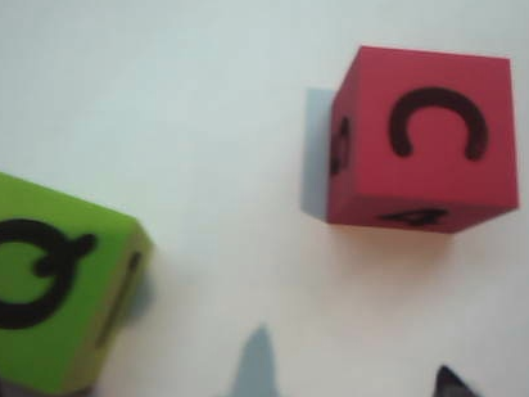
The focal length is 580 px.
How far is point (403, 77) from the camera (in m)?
0.188
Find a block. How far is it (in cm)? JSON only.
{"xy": [423, 141], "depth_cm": 18.2}
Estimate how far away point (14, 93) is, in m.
0.228
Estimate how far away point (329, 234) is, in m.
0.221
